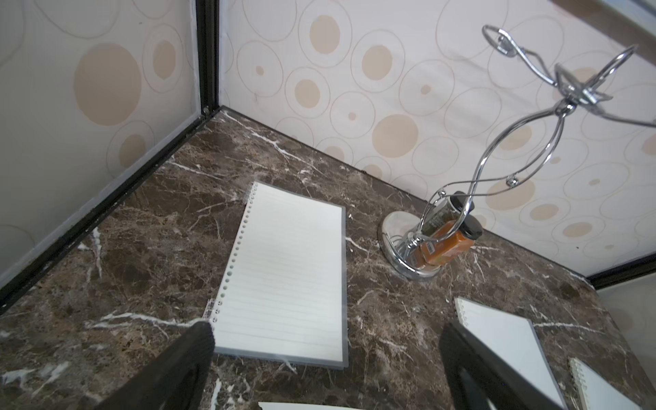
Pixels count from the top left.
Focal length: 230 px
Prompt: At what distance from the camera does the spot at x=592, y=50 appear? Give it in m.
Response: 0.377 m

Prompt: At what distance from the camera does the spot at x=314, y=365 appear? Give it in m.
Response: 0.297 m

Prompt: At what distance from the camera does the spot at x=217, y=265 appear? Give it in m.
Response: 0.330 m

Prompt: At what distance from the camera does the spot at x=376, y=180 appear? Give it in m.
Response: 0.582 m

